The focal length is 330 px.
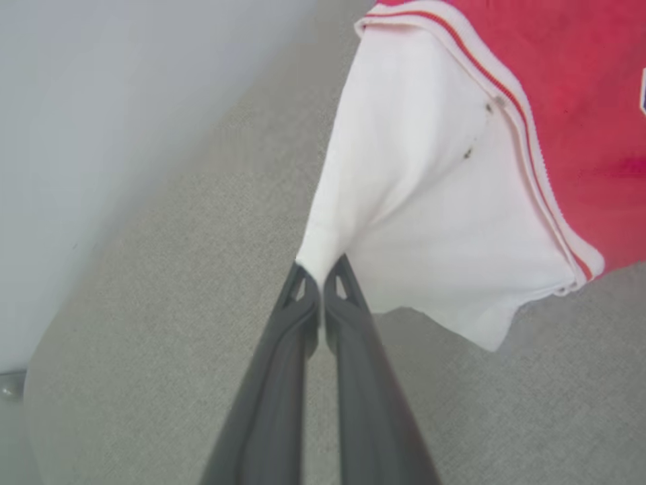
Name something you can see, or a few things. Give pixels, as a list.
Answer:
- garment (434, 203)

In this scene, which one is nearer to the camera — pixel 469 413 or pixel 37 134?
pixel 469 413

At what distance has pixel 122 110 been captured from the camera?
1.395 ft

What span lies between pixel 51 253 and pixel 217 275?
1.197ft

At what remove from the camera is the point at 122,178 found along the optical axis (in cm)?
48.7

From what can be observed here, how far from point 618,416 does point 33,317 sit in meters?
0.752

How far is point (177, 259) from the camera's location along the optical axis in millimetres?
333

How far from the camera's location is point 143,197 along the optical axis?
0.529 meters

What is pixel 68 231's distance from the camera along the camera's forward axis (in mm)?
489

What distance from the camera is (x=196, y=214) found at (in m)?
0.339

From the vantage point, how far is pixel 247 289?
289 millimetres

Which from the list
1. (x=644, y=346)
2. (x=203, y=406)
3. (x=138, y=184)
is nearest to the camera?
(x=644, y=346)

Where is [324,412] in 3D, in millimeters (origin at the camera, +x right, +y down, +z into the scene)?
(1, 120, 236)

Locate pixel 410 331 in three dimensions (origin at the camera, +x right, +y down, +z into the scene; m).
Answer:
(0.062, 0.063, 0.232)

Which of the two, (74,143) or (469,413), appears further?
(74,143)

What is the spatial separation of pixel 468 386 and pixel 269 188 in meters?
0.227

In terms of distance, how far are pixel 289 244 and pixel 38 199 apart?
1.244ft

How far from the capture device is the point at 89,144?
16.86 inches
